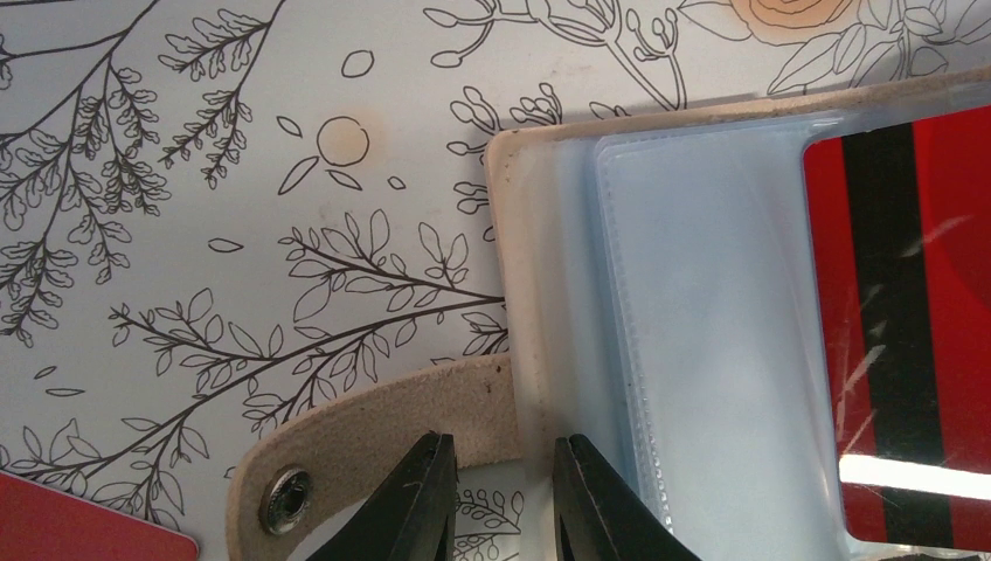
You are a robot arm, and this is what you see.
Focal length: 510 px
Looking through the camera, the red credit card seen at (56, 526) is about 8.9cm away.
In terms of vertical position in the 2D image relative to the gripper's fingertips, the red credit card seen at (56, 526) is further down.
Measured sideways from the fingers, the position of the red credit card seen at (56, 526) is 8.0cm left.
